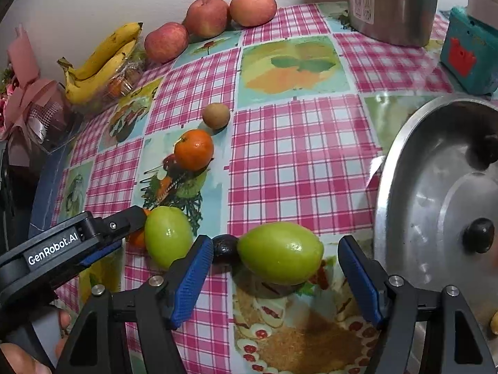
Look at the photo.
The breadth of the brown fruit located at [215, 115] is about 2.5cm.
The real-world distance between the large green fruit located at [281, 252] and the steel kettle located at [385, 16] is approximately 27.3cm.
